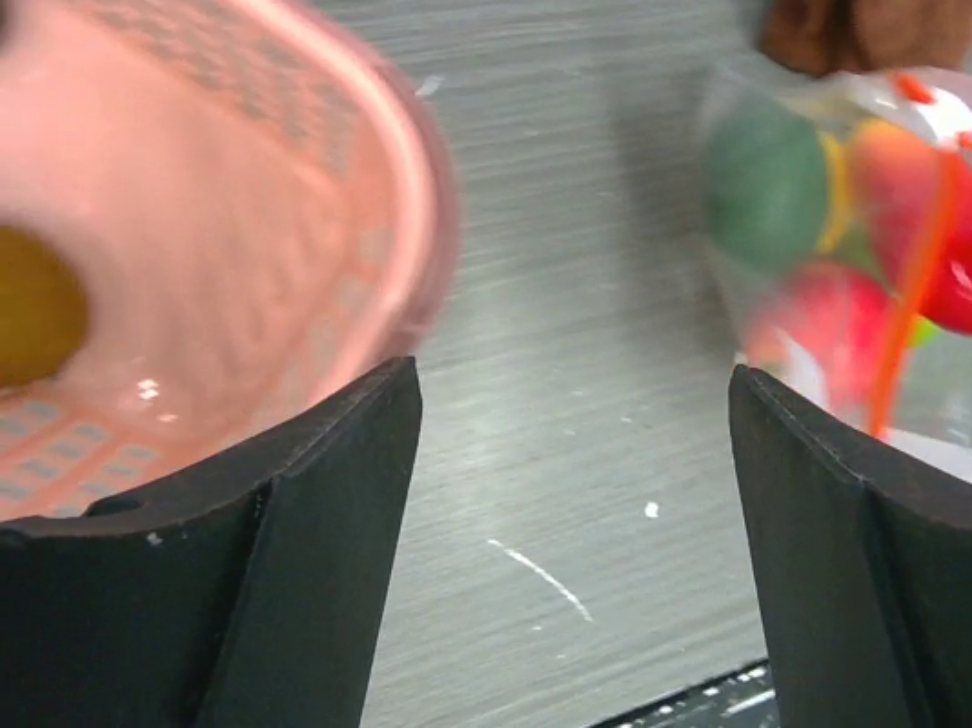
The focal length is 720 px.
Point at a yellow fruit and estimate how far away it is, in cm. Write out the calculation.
Pixel: (42, 295)
Edge pixels: (44, 244), (44, 377)
Span in pixels = 377 - 244 = 133 px
Real span ≈ 5.6 cm
Distance = focal length · real span / span in pixels = 720 · 5.6 / 133 = 30.3 cm
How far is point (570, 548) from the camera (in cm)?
41.0
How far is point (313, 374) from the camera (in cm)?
36.3
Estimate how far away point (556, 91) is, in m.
0.401
